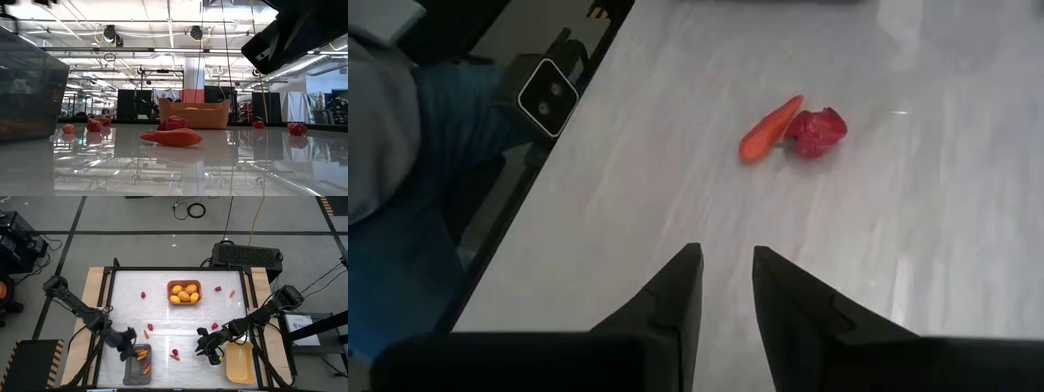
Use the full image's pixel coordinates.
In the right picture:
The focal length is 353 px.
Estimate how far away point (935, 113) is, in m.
0.214
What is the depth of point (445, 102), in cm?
50.5
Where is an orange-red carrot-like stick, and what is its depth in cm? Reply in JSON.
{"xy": [770, 129], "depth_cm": 21.6}
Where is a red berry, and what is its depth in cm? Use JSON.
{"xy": [816, 129], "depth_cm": 19.8}
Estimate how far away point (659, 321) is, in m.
0.062
